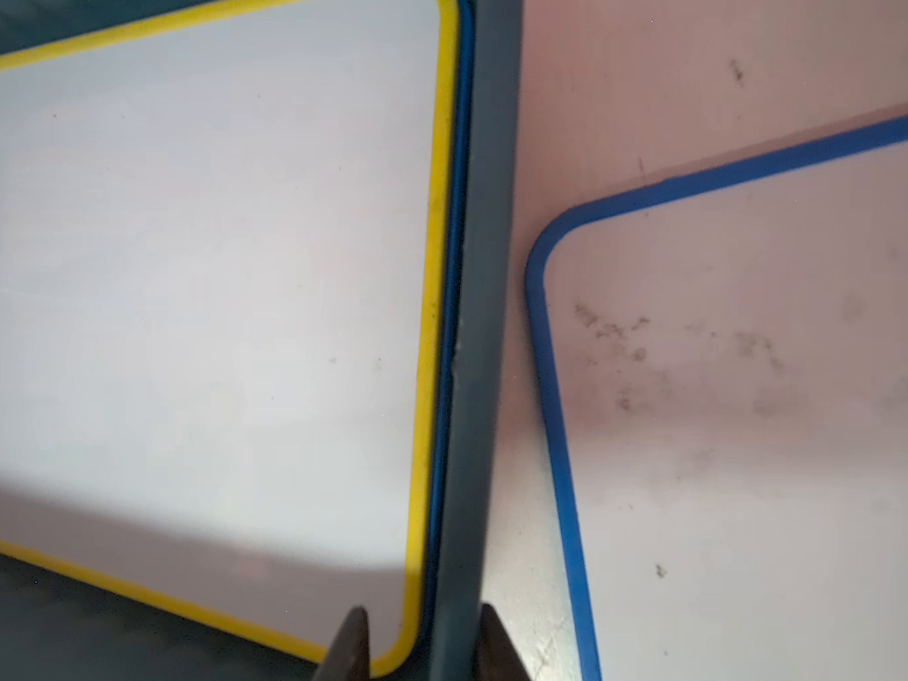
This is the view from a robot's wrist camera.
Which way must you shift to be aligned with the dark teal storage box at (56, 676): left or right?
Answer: Left.
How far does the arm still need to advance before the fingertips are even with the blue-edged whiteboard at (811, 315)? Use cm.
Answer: 5.9 cm forward.
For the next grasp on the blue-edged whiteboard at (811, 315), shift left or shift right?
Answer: right
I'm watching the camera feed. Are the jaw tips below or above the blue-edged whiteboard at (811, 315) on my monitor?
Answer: In the shot, the jaw tips are below the blue-edged whiteboard at (811, 315).
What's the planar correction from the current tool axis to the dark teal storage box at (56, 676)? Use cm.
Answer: The sideways and vertical offset from the gripper's axis to the dark teal storage box at (56, 676) is 12.6 cm left and 6.5 cm down.
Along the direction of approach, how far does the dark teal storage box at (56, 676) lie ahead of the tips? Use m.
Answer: I'd say 0.030 m.
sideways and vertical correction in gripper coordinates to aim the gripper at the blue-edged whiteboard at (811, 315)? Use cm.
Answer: The gripper should go 10.9 cm right and 4.5 cm up.
